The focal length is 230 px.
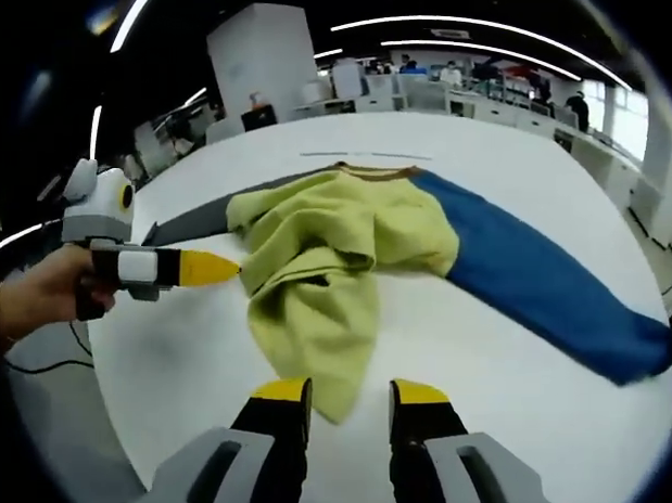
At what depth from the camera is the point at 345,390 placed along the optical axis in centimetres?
11.9

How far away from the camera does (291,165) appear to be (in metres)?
0.44

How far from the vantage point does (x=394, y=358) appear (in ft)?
0.44

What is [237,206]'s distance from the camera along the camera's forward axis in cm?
24.6

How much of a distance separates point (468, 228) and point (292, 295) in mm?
176

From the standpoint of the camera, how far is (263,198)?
0.751 feet

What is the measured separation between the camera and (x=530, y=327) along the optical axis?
11.8cm

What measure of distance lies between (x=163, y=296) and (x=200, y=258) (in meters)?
0.16

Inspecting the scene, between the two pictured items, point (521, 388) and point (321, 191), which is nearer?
point (521, 388)

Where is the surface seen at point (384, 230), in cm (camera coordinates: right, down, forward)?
(3.7, -1.7, 17.5)

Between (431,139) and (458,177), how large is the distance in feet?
0.70

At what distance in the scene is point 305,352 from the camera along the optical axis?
13.1cm

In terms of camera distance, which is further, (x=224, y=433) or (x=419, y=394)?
(x=419, y=394)

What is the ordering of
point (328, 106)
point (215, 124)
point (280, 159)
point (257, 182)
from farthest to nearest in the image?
point (328, 106) > point (215, 124) > point (280, 159) > point (257, 182)

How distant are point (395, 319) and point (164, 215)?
57.8 cm

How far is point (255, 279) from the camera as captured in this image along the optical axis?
0.586 ft

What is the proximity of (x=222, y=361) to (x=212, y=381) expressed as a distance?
0.062 feet

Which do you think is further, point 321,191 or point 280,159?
point 280,159

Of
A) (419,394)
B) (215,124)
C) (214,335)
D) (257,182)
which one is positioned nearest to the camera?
(419,394)

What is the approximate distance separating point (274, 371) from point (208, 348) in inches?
2.74

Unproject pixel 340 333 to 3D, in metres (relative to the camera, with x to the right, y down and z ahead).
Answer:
(0.002, 0.049, 0.133)

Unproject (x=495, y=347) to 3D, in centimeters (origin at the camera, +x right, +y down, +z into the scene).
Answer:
(10.7, 6.2, 11.8)

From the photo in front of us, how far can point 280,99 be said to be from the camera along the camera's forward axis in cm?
240.7
